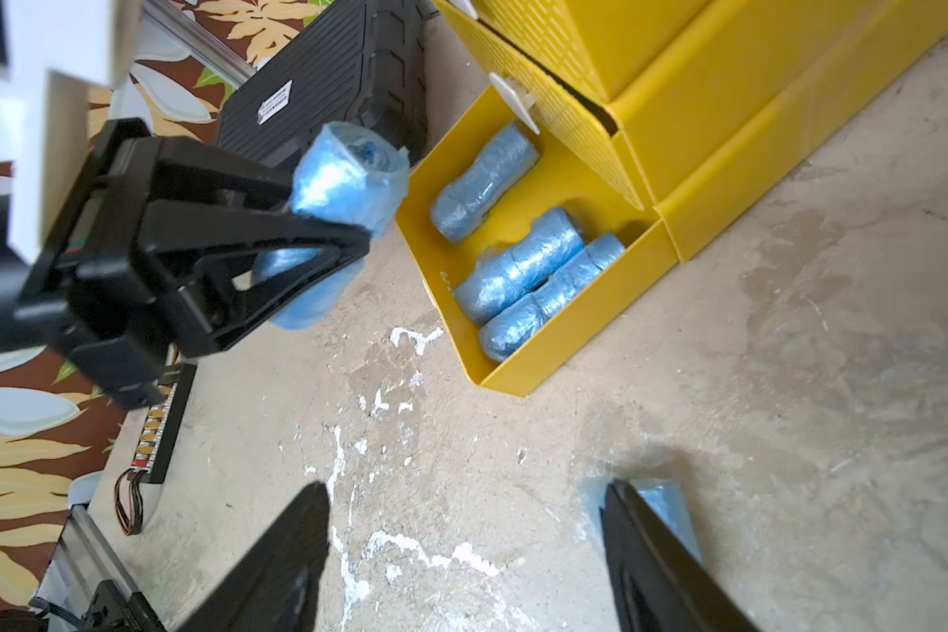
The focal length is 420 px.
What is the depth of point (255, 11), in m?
0.690
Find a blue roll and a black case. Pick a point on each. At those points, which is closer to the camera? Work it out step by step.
Blue roll: pixel (463, 204), depth ≈ 35.3 cm
Black case: pixel (350, 68), depth ≈ 46.6 cm
Comparison: 35.3 < 46.6
Answer: blue roll
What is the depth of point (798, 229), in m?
0.240
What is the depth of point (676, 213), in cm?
21.4
